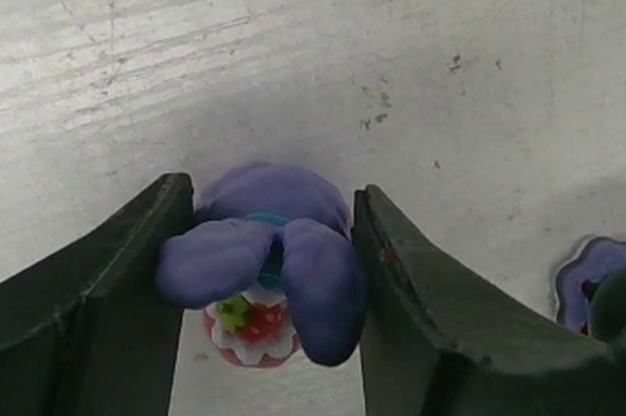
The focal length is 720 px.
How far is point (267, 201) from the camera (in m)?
0.136
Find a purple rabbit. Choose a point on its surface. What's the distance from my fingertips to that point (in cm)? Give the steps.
Where the fingertips would meet: pixel (271, 198), depth ≈ 14.9 cm
Purple rabbit: pixel (302, 270), depth ≈ 11.0 cm
Ahead = object depth − fingertip depth = 11.0 − 14.9 = -3.9 cm
Right of the fingertips ≈ 0.6 cm
Down from the fingertips ≈ 0.7 cm
Distance = √(ahead² + right² + down²) = √((-3.9)² + 0.6² + 0.7²) = 4.0 cm
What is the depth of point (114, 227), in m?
0.114
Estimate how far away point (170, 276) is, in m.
0.110
